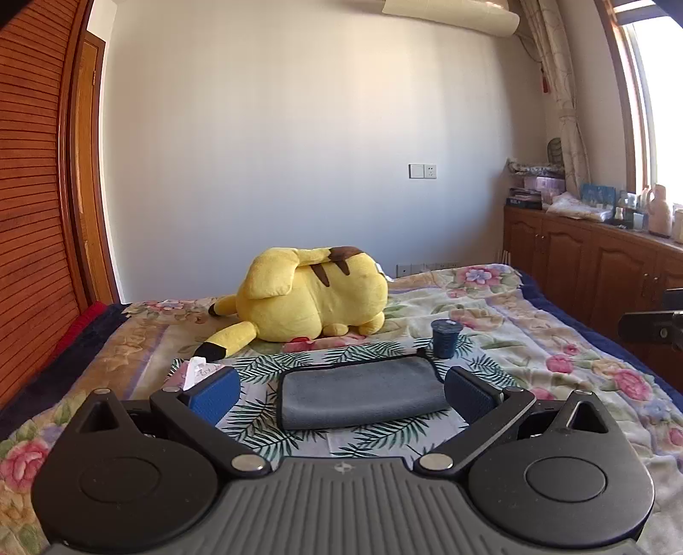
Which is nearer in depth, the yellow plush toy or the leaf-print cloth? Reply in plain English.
That's the leaf-print cloth.
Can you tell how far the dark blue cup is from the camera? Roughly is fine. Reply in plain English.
Roughly 60 cm from the viewpoint.
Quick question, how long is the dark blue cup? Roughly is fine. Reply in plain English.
8 cm end to end.
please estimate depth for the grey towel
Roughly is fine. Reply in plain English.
Depth: 52 cm.
